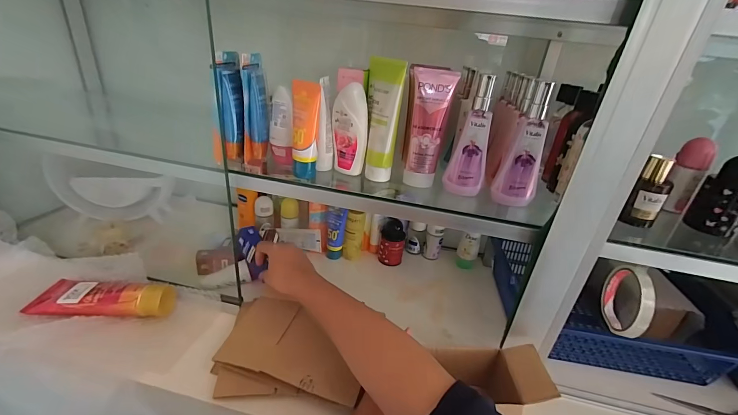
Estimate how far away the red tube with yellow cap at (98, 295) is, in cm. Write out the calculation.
Opposite edges: (35, 297), (176, 300)
Actual size ≈ 21.4 cm
Apparent size = sqrt((176 - 35)^2 + (300 - 297)^2) = 141 px
Focal length ≈ 330 px
Depth = focal length * actual size / apparent size = 330 * 21.4 / 141 = 50.1 cm
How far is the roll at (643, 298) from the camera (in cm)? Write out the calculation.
Opposite edges: (627, 265), (627, 338)
Actual size ≈ 9.1 cm
Apparent size = 338 - 265 = 73 px
Depth = focal length * actual size / apparent size = 330 * 9.1 / 73 = 41.1 cm
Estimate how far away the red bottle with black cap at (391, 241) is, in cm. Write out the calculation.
Opposite edges: (395, 218), (388, 266)
Actual size ≈ 10.4 cm
Apparent size = sqrt((395 - 388)^2 + (266 - 218)^2) = 49 px
Depth = focal length * actual size / apparent size = 330 * 10.4 / 49 = 70.0 cm
